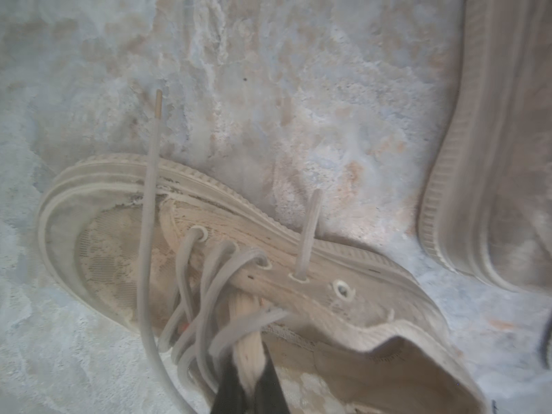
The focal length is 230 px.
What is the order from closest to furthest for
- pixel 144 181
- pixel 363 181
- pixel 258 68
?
pixel 144 181, pixel 258 68, pixel 363 181

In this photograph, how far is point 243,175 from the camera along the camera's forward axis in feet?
0.51

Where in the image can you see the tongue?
(242, 311)

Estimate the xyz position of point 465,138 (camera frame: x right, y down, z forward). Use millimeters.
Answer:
(112, -38, 155)

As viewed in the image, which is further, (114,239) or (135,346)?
(135,346)

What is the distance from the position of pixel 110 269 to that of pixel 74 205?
0.131ft

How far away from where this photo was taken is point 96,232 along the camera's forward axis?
12.2 centimetres

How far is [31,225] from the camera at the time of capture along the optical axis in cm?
13.9

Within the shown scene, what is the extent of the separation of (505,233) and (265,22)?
0.17 metres

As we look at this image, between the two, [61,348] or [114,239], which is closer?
[114,239]

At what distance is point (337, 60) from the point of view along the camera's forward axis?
0.15m

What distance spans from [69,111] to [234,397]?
172 mm

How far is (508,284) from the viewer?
5.52 inches

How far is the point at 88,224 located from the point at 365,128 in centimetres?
17.8

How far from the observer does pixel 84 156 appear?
0.14 m

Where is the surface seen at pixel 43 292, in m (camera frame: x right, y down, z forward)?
(-0.173, 0.059, 0.150)

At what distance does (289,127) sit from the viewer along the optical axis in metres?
0.15

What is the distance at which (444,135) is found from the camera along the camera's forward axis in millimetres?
169
